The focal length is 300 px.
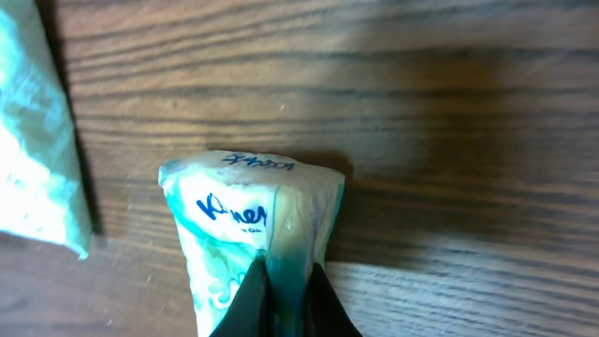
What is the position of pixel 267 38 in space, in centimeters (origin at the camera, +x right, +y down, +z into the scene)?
(-0.9, -3.7, 8.8)

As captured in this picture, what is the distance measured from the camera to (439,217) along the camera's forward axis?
3.37 inches

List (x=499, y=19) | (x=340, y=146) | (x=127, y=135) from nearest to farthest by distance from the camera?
(x=499, y=19)
(x=340, y=146)
(x=127, y=135)

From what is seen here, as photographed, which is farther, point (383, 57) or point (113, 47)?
point (113, 47)

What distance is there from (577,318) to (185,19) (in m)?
0.141

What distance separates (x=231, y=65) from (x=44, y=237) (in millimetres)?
113

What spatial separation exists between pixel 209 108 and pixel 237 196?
0.038 m

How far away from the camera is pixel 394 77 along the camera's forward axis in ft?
0.258

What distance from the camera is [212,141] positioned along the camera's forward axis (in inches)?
4.16

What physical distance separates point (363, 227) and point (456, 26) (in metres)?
0.060

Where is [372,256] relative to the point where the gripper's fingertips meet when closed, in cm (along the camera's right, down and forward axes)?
(2.5, -0.6, 0.2)

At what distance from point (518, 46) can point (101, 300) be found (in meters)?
0.213

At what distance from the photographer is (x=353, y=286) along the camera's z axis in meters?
0.104

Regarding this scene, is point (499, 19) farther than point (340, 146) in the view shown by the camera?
No

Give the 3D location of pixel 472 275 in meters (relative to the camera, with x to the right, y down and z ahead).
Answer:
(0.051, 0.032, 0.087)

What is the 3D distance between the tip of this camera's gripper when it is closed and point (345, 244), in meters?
0.019

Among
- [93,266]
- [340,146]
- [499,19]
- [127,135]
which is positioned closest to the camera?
[499,19]

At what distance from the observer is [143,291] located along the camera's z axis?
0.150 meters

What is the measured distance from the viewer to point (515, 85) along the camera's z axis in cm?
7.0

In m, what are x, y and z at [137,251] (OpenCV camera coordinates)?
(-0.075, 0.039, 0.141)

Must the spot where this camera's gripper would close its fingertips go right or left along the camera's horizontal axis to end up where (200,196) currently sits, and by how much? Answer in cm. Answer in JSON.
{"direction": "left", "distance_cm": 2.7}

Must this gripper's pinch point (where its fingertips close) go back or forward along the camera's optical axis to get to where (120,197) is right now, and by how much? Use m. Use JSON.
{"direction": "forward", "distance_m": 0.038}

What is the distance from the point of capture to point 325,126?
3.54 inches

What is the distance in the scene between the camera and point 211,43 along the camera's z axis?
0.095 meters

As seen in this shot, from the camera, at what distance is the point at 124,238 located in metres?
0.141

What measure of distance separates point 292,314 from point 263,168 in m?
0.040

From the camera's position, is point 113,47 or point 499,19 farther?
point 113,47
